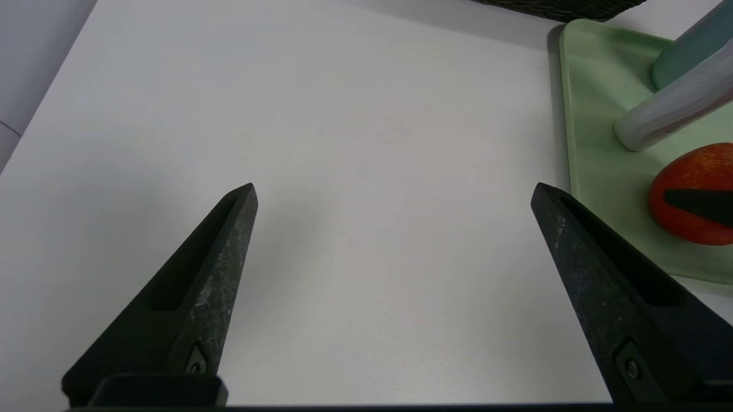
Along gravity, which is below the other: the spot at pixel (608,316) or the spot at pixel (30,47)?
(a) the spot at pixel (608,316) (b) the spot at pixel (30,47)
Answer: (b) the spot at pixel (30,47)
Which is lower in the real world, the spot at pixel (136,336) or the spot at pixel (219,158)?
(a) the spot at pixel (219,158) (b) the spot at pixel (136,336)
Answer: (a) the spot at pixel (219,158)
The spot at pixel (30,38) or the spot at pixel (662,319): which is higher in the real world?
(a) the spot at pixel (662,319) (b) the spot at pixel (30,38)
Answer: (a) the spot at pixel (662,319)
